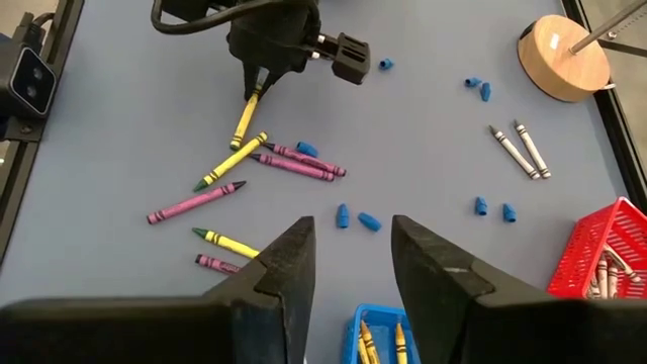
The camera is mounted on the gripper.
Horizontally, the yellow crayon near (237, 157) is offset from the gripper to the left.
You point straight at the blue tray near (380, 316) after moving 3.8 centimetres to the right and 15.3 centimetres down.
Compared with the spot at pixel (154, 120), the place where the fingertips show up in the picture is lower.
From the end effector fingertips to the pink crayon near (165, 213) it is 23.7 centimetres.
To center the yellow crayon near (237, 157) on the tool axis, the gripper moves 9.5 centimetres to the left and 3.8 centimetres down.
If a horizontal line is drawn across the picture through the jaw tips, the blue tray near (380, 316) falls below it.
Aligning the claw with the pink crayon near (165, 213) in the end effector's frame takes 15.1 centimetres to the left and 7.5 centimetres down.
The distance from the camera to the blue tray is 28.2 centimetres.
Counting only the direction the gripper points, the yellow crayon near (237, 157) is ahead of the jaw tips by 21.6 centimetres.
